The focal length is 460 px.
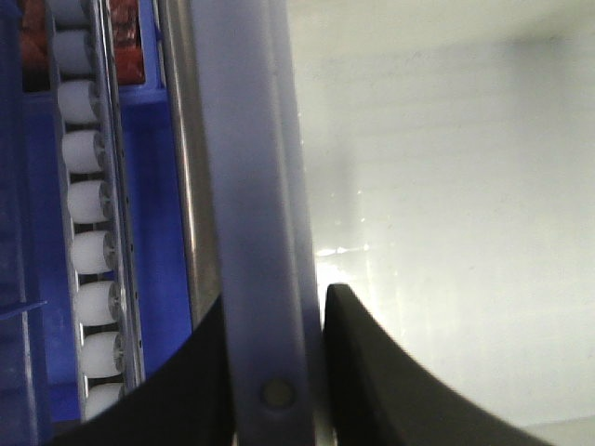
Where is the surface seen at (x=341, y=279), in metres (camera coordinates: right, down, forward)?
(0.036, 0.049, 0.297)

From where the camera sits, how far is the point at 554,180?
308 mm

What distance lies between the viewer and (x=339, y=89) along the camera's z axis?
0.303 meters

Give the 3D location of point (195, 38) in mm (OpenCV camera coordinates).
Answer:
(-16, -29, 83)

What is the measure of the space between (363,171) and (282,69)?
223 millimetres

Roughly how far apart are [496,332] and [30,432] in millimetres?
314

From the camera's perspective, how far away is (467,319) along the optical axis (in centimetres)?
29.8

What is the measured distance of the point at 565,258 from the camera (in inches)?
12.03

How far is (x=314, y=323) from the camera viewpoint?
0.090 m

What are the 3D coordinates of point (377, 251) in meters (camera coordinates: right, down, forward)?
(0.059, 0.031, 0.297)

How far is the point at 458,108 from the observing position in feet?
1.002

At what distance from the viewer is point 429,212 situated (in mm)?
300

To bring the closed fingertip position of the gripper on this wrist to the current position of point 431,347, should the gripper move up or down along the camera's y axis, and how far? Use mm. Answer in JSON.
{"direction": "down", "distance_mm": 63}

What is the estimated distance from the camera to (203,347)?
86 mm

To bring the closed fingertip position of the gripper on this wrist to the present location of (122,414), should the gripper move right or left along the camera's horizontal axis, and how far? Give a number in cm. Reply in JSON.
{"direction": "left", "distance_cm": 2.3}

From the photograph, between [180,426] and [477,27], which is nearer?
[180,426]

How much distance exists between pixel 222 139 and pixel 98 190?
0.277m

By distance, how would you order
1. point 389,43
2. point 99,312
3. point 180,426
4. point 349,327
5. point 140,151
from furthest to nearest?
point 140,151, point 99,312, point 389,43, point 349,327, point 180,426

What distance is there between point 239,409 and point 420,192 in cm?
24.2

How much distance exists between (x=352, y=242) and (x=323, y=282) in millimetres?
33

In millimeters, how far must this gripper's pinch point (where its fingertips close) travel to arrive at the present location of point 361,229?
185

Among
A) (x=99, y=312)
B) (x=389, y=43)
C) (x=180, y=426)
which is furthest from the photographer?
(x=99, y=312)

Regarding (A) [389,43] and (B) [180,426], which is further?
(A) [389,43]

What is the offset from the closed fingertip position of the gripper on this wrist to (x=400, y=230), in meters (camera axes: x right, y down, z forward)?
(0.074, -0.012, 0.177)

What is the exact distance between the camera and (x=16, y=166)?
1.059 feet

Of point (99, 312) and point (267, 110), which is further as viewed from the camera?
point (99, 312)

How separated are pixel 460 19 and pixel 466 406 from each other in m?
0.252
